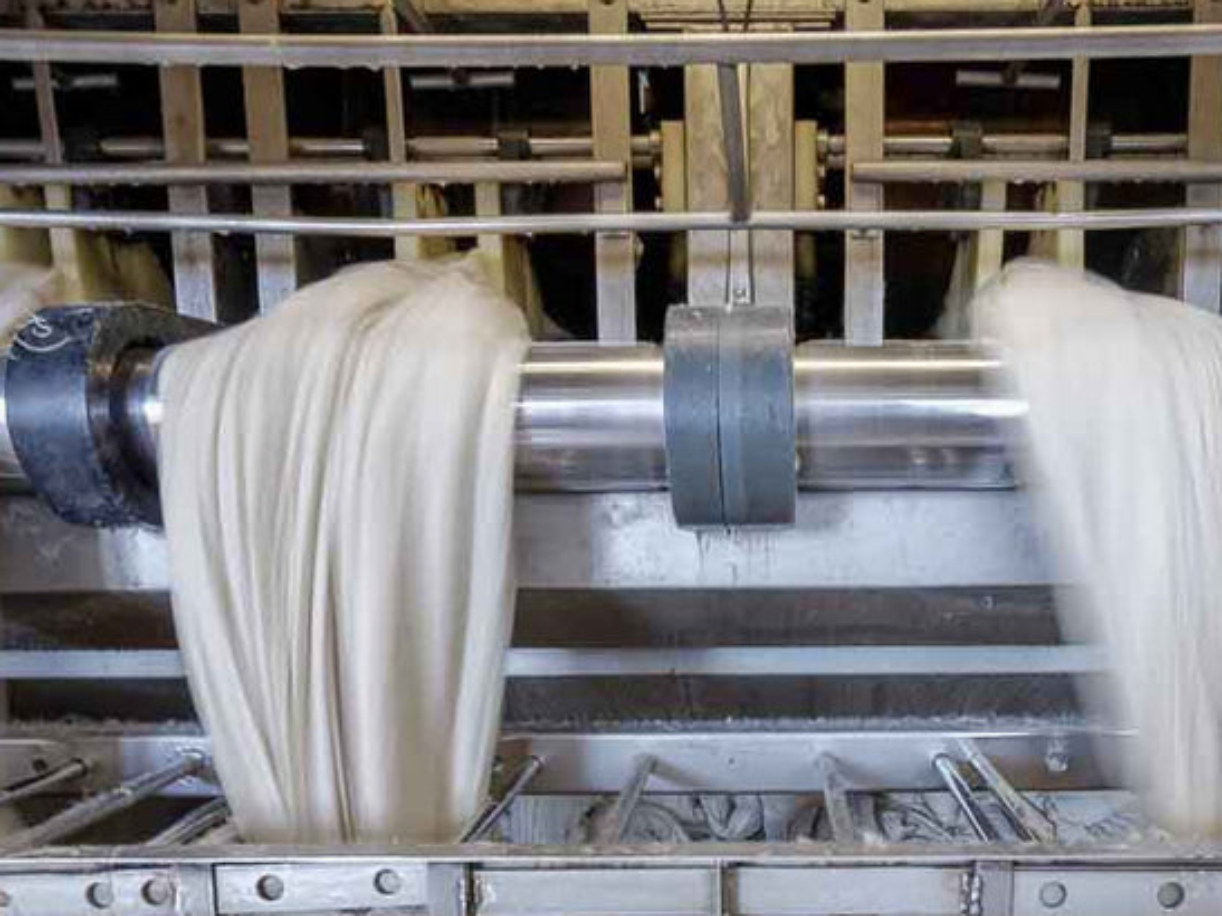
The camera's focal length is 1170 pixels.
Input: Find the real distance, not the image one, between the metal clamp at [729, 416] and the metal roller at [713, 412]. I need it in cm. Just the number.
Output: 1.5
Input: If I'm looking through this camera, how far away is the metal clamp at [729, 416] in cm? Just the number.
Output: 106.7
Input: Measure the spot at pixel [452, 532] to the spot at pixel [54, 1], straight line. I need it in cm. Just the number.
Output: 134.8
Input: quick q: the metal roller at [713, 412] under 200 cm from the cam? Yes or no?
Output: Yes
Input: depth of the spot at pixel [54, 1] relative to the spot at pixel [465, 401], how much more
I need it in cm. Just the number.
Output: 68.5
